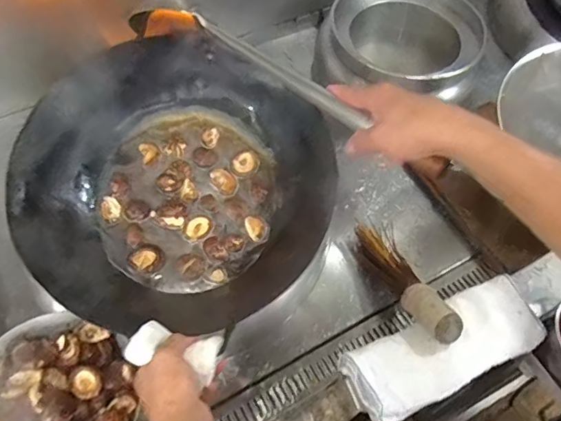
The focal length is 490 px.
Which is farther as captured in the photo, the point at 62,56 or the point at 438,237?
the point at 62,56

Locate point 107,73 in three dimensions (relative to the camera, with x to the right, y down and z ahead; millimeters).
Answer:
(-270, -213, 766)

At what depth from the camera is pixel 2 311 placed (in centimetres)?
85.6

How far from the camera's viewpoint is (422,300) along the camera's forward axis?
0.755 m

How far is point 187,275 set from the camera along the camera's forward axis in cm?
71.5

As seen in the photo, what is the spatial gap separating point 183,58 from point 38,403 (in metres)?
0.530

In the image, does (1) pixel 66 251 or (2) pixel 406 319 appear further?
(2) pixel 406 319

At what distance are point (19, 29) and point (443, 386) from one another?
41.53 inches

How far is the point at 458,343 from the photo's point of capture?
0.747 m

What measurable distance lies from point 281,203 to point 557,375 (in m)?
0.514

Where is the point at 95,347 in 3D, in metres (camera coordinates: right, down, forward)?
(-0.268, 0.198, 0.722)

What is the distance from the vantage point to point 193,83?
0.799m

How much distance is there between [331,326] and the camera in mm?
852

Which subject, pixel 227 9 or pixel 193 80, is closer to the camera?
pixel 193 80

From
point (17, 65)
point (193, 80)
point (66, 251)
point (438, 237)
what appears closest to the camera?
point (66, 251)

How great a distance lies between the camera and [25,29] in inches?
40.75

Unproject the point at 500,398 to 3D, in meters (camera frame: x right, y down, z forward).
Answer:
(0.602, 0.515, 1.350)

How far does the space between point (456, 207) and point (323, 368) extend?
39.4 centimetres

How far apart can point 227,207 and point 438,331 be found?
36.4 cm

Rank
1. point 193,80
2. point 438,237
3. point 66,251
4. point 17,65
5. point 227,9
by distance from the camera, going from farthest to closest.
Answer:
point 227,9 > point 17,65 > point 438,237 > point 193,80 > point 66,251

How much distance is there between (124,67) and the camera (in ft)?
2.540

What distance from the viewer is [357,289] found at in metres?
0.872

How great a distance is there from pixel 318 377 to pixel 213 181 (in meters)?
0.363
